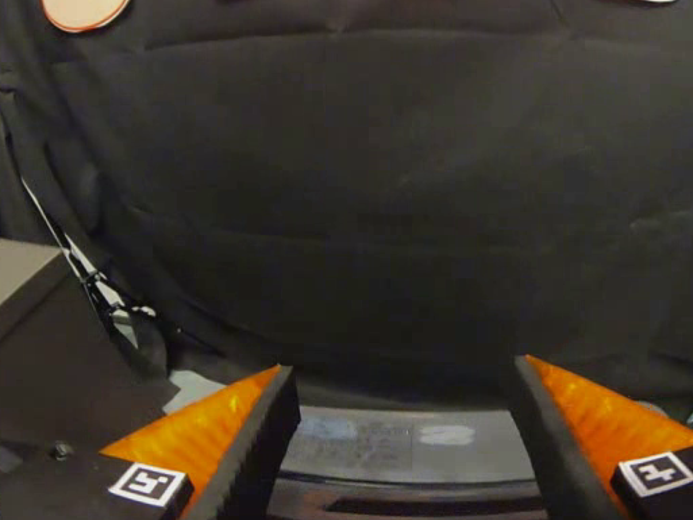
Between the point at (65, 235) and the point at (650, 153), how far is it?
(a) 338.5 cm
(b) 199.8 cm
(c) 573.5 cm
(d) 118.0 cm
(d)
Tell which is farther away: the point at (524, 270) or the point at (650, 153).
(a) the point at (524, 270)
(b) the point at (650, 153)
(a)
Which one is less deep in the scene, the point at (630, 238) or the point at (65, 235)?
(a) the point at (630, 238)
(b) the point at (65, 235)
(a)
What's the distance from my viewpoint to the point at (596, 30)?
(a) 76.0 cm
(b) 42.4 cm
(b)
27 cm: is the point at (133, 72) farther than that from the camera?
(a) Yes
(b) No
(a)
